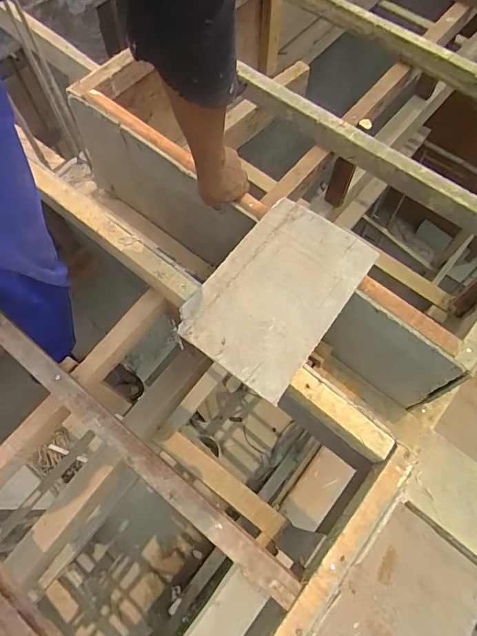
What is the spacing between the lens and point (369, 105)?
898mm

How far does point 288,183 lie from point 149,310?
37.9 cm

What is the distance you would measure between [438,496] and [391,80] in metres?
0.874

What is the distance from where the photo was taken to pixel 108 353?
26.95 inches

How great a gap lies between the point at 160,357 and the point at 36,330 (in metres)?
1.455

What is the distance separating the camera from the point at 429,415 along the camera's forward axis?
2.800ft

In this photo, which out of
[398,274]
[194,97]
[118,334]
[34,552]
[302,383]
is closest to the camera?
[194,97]

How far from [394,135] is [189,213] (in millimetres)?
712

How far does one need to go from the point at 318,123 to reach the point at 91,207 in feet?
1.550

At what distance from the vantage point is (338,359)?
0.907 m

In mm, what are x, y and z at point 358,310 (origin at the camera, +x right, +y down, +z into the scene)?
(205, -12, 707)

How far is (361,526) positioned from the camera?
53.9 centimetres

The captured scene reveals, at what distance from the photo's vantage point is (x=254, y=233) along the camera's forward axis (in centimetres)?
71.2

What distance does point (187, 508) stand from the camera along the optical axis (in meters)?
0.542

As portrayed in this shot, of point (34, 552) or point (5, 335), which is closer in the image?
point (5, 335)

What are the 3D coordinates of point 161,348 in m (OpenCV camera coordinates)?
(-0.407, 0.159, 2.188)

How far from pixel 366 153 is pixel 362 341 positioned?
36.1 cm

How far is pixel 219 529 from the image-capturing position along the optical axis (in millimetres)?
541

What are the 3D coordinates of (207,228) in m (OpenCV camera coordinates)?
(-0.065, -0.189, 0.876)

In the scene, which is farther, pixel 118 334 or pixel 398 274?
pixel 398 274

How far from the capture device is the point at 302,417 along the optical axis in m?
0.896

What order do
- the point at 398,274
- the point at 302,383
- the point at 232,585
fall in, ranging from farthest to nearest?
the point at 232,585, the point at 398,274, the point at 302,383

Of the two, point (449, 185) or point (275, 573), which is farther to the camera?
point (449, 185)
